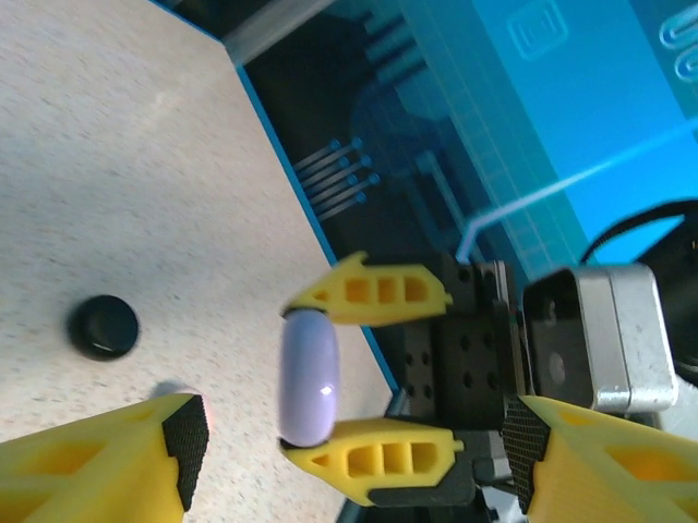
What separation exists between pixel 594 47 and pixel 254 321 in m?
0.656

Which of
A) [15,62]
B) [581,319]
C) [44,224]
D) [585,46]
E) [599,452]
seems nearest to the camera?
[599,452]

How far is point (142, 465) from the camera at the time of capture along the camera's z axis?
0.068 meters

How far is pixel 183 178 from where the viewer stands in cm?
48.6

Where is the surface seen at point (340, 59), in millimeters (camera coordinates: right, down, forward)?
(-15, -369, 773)

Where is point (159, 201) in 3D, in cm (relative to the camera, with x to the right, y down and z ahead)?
(-19.4, -6.1, 43.3)

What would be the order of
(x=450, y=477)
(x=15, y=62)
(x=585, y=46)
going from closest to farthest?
(x=450, y=477) → (x=15, y=62) → (x=585, y=46)

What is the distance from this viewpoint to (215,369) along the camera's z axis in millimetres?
400

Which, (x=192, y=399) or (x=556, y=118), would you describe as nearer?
(x=192, y=399)

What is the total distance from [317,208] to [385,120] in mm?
207

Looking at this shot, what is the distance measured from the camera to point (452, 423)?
195 mm

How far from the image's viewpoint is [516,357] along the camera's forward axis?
6.81 inches

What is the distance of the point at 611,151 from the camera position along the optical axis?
2.190 ft

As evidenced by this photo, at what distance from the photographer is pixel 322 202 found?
82.2 centimetres

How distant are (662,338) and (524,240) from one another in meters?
0.649

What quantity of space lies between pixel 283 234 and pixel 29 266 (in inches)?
15.02

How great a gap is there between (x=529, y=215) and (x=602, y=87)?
222mm

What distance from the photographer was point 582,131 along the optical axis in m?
0.675

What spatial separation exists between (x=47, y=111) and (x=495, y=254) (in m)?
0.651

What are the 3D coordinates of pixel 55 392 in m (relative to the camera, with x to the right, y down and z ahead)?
(-0.186, 0.084, 0.266)

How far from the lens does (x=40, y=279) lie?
0.289 metres

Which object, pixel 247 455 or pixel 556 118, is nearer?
pixel 247 455

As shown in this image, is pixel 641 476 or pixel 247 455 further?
pixel 247 455
